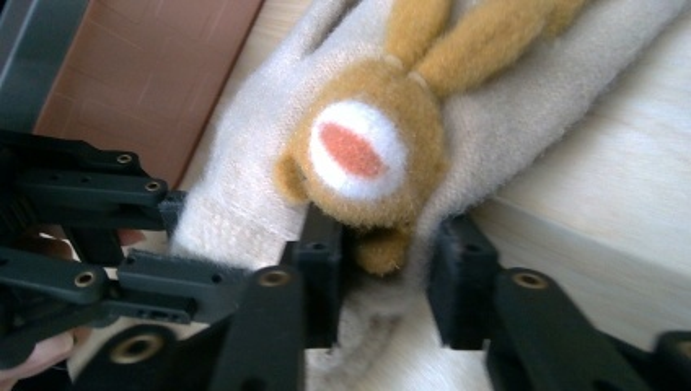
Query: Tell me how far it is between point column 127, row 305 and point column 375, row 277.
(1) 7.4 cm (2) 3.7 cm (3) 14.6 cm (4) 29.0 cm
Result: 1
Query: Which is closer to the camera if you compare point column 266, row 313 and point column 127, row 305?
(1) point column 266, row 313 (2) point column 127, row 305
Result: 1
Query: farther from camera: point column 225, row 184 or point column 422, row 54?
(1) point column 225, row 184 (2) point column 422, row 54
Result: 1
Query: What is the direct line distance between point column 422, row 54 and point column 266, row 313?
(1) 10.7 cm (2) 15.7 cm (3) 7.3 cm
Result: 3
Query: From where this photo was taken, how far away is point column 662, row 219?
(1) 5.1 cm (2) 3.4 cm (3) 7.8 cm
Result: 3
